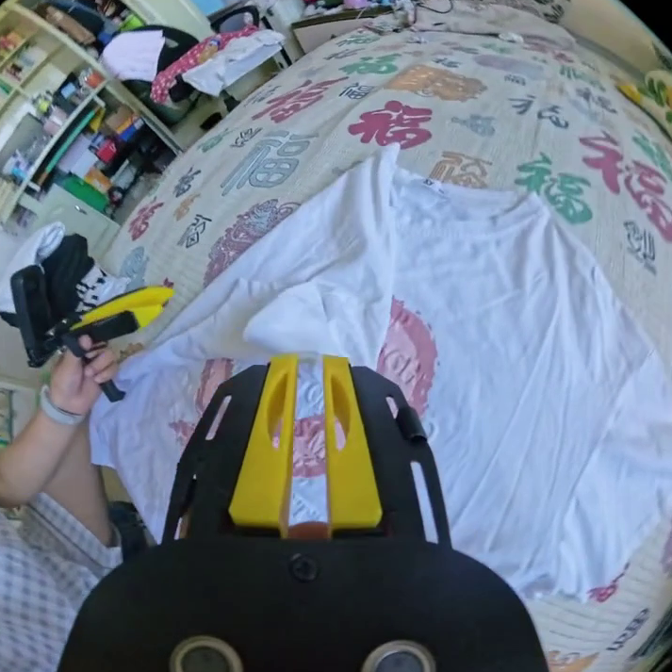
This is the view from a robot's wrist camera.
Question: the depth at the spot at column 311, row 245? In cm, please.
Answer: Maybe 29.6 cm.

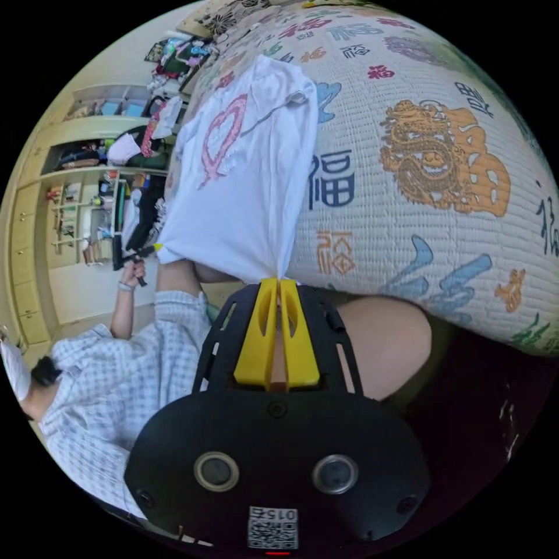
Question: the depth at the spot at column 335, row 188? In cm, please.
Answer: Maybe 20.2 cm.

